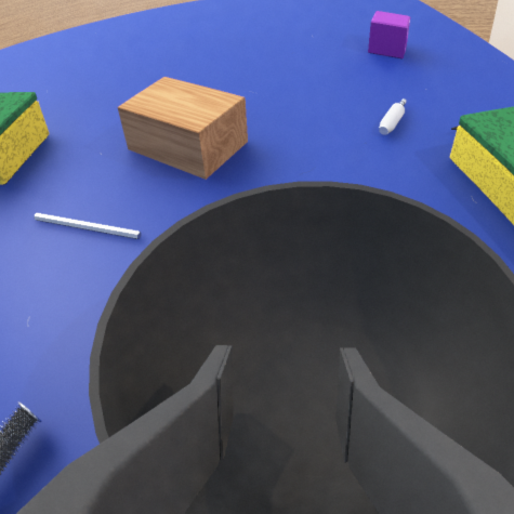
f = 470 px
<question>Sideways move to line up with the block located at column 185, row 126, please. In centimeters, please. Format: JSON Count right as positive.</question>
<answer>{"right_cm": -5.2}</answer>
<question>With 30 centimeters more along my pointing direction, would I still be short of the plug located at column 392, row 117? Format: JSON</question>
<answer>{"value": false}</answer>
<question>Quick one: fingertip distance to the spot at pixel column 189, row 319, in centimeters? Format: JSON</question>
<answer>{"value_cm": 4.8}</answer>
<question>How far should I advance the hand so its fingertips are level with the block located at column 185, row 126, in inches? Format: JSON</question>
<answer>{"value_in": 4.3}</answer>
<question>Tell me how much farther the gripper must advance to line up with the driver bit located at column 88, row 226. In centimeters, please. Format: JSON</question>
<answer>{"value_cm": 9.4}</answer>
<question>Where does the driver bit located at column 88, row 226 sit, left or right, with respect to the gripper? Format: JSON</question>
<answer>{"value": "left"}</answer>
